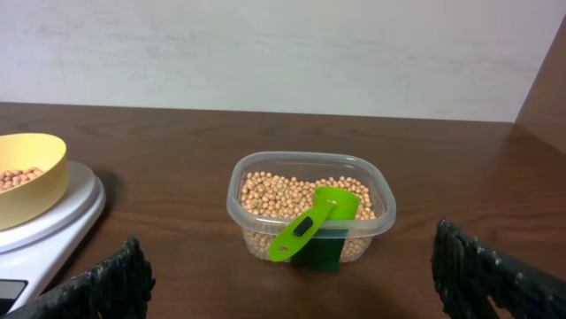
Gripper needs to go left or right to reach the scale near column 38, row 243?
left

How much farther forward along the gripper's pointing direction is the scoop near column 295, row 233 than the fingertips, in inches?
3.9 in

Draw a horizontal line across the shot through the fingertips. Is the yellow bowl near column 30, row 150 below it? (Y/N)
N

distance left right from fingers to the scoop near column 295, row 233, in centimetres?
right by 1.1 cm

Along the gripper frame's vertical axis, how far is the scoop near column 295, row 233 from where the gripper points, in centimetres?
down by 6.9 cm

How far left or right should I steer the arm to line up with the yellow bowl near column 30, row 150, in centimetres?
left by 28.4 cm

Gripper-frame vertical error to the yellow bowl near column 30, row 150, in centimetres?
down by 5.4 cm

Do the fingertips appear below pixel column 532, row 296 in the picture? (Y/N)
N

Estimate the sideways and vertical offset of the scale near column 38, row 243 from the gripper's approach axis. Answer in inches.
left by 9.1 in, down by 4.5 in

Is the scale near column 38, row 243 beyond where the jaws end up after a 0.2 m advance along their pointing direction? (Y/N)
N

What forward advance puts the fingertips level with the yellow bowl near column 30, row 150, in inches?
8.7 in

